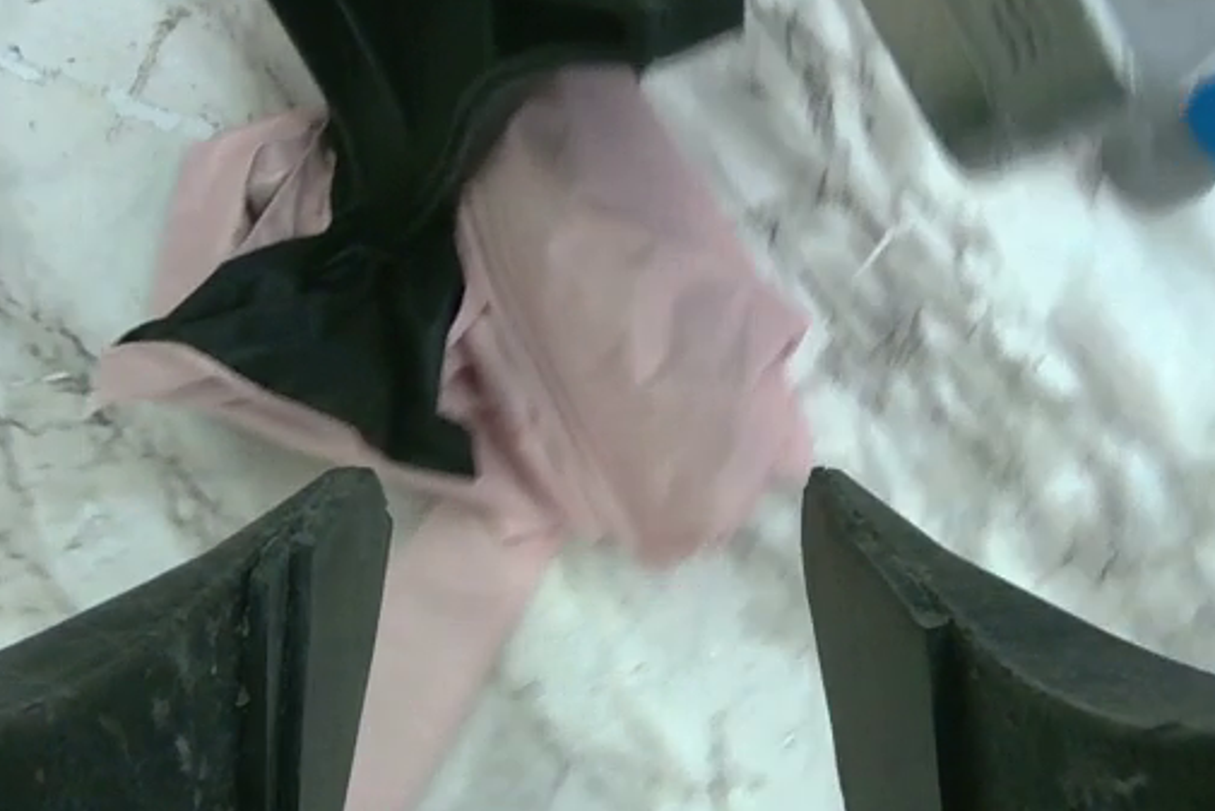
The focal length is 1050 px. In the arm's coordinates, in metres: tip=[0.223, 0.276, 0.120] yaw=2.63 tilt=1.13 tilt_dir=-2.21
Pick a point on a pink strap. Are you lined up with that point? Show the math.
Pink strap: pixel (467, 569)
Spot straight below the gripper: (492, 543)
Offset right in the picture ≈ -0.006 m
Offset up in the picture ≈ -0.006 m
Picture right, in the arm's axes = (cos(yaw), sin(yaw)) = (cos(2.63), sin(2.63)) = (-0.872, 0.490)
Picture up, in the arm's axes = (-sin(yaw), cos(yaw)) = (-0.490, -0.872)
Move = offset right * picture right + offset up * picture up = -0.006 * (-0.872, 0.490) + (-0.006) * (-0.490, -0.872) = (0.008, 0.002) m
New position = tip + move = (0.223, 0.276) + (0.008, 0.002) = (0.231, 0.278) m
Distance to move = sqrt(0.008^2 + 0.002^2) = 0.008 m
Lined up (within 0.02 m)? 0.008 < 0.02, so yes
